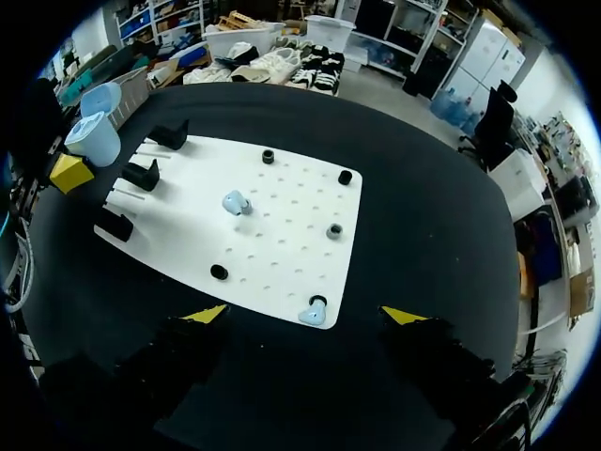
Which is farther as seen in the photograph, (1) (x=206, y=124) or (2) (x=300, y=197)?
(1) (x=206, y=124)

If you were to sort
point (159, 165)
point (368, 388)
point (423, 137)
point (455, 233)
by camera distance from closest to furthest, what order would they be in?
1. point (368, 388)
2. point (159, 165)
3. point (455, 233)
4. point (423, 137)

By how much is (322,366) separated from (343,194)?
15.9 cm

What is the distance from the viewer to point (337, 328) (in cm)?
15.3

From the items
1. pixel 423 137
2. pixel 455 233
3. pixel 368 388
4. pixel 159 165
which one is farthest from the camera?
pixel 423 137

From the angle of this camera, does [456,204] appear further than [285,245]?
Yes

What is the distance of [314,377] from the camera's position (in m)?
0.136

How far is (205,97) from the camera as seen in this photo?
0.798 feet

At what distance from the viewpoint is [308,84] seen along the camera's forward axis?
606mm

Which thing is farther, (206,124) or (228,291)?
(206,124)

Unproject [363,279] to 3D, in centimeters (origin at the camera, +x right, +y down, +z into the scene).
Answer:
(5.3, 3.9, 17.0)

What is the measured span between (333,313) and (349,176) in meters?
0.127

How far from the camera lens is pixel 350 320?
156 mm

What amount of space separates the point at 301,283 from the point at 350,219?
0.074 m

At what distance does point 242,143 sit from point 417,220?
0.711 feet

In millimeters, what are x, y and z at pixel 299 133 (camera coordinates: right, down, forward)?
(-7, -127, 224)

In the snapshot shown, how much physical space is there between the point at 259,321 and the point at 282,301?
27 mm

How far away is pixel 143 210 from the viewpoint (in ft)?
0.515

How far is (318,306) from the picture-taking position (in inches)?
4.75

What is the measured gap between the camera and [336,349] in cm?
14.6

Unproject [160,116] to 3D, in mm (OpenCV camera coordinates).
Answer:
(-242, -200, 220)

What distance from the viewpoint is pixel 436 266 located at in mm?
184

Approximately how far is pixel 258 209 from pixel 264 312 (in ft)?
0.291
